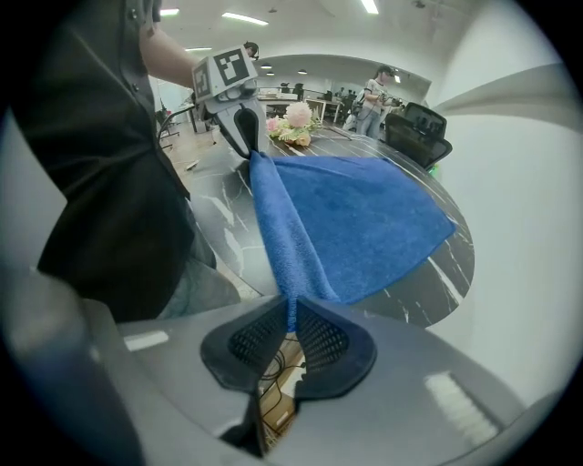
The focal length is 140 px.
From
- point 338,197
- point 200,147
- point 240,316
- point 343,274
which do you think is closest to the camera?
point 240,316

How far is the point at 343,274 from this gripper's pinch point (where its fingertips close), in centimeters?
6.9

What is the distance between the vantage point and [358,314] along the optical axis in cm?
6.9

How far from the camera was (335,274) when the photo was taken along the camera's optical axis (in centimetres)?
13.9

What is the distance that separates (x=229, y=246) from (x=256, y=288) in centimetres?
5.9

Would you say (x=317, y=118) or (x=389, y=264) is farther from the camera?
(x=317, y=118)

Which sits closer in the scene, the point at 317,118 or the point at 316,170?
the point at 316,170

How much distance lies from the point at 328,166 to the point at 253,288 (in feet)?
0.885

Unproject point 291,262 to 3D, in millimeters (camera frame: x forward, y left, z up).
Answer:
(135, 4, -34)

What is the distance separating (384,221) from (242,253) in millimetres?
200

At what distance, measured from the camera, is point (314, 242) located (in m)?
0.154

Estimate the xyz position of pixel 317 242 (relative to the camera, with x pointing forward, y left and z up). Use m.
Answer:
(0.154, -0.026, -0.015)

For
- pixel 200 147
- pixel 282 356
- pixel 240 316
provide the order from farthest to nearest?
pixel 200 147 > pixel 282 356 > pixel 240 316

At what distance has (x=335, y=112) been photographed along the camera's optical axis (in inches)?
154.02

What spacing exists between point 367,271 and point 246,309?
13.2 cm

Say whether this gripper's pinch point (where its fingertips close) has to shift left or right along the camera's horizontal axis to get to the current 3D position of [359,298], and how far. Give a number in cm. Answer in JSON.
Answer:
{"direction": "right", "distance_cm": 7.2}

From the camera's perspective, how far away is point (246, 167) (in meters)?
0.252

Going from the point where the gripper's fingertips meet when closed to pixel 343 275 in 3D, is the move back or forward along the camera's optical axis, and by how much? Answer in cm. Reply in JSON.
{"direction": "forward", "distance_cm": 3.3}

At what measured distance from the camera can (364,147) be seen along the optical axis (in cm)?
43.0

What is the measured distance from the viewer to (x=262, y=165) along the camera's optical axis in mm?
224

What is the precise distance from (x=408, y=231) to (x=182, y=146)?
12.052 ft

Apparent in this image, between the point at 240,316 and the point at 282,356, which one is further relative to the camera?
the point at 282,356

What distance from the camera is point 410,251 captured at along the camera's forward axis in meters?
0.159

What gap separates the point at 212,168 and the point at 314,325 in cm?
31.1

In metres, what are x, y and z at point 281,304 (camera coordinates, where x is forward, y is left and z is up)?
(0.097, 0.010, -0.058)

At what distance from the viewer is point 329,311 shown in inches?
3.01

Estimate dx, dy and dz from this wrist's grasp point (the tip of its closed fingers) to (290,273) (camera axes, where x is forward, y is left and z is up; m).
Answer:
(0.023, -0.002, 0.010)
